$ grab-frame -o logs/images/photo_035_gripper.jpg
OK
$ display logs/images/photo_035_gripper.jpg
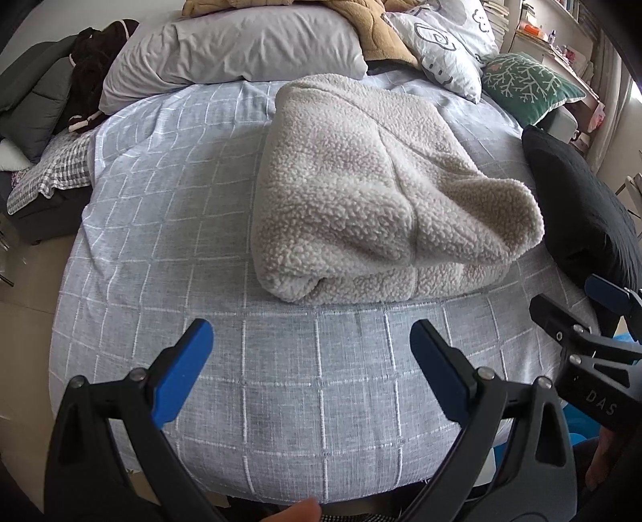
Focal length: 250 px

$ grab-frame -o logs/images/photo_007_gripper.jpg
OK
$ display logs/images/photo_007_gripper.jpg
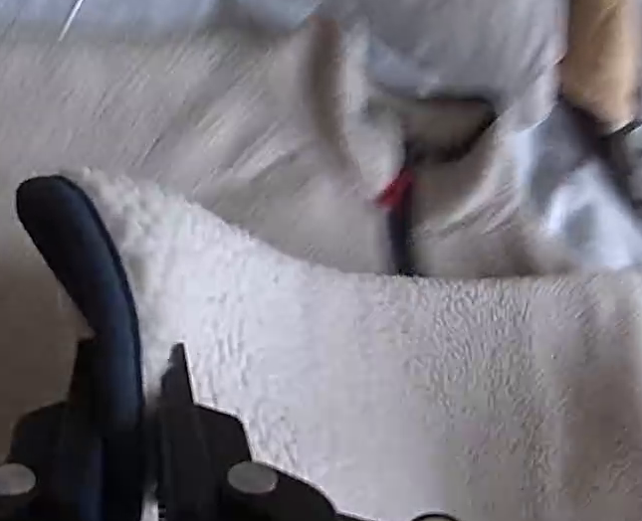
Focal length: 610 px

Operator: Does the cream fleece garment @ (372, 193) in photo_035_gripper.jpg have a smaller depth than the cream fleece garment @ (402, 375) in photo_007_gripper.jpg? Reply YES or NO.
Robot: YES
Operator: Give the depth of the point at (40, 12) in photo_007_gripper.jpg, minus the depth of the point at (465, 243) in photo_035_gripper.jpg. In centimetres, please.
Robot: 12.3 cm
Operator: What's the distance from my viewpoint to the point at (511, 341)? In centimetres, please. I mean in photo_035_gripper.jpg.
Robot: approximately 19.7 cm
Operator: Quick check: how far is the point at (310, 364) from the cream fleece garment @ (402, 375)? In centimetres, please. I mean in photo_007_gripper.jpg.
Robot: approximately 5.5 cm
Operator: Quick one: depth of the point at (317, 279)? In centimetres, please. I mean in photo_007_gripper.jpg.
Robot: approximately 25.8 cm
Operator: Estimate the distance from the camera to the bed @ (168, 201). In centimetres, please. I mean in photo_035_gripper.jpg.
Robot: approximately 32.3 cm
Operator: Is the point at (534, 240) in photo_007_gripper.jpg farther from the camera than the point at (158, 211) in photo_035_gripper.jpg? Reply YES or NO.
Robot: YES
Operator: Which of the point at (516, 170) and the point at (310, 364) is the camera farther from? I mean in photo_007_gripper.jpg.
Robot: the point at (516, 170)
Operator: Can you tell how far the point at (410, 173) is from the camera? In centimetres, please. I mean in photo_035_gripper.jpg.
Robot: approximately 19.2 cm
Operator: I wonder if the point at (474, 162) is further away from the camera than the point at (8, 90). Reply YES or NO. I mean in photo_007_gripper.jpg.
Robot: YES
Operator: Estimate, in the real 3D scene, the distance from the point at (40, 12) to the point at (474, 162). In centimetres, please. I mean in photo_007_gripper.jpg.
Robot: approximately 28.8 cm
